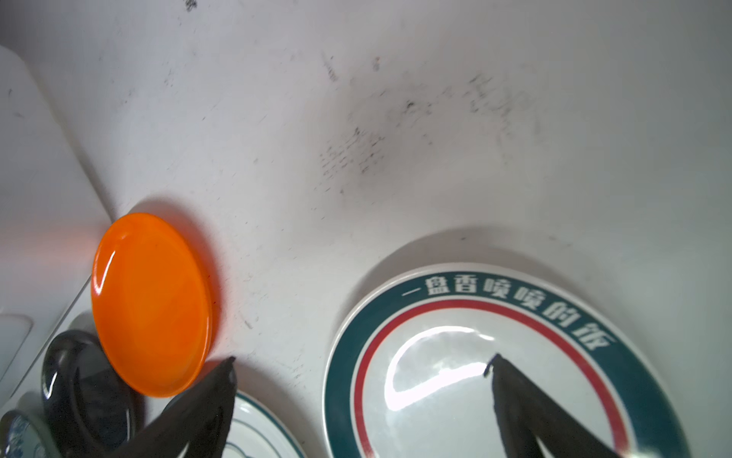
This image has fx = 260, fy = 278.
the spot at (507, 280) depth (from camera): 13 cm
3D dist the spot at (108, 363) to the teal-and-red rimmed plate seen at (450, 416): 32 cm
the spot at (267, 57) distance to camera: 19 cm
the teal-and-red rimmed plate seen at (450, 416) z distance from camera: 16 cm
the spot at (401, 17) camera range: 16 cm
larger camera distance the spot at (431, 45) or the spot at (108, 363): the spot at (108, 363)
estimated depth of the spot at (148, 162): 24 cm
